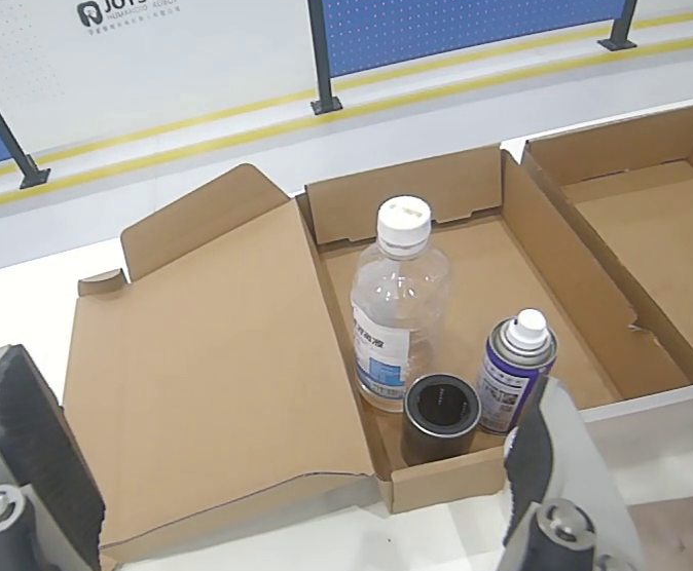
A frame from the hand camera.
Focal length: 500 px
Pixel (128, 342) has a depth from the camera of 46.6cm.
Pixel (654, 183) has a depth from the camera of 58.6cm.
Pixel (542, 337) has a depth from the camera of 32.0cm.
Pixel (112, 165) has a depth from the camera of 228.7cm.
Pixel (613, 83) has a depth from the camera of 235.2cm.
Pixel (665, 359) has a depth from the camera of 35.8cm.
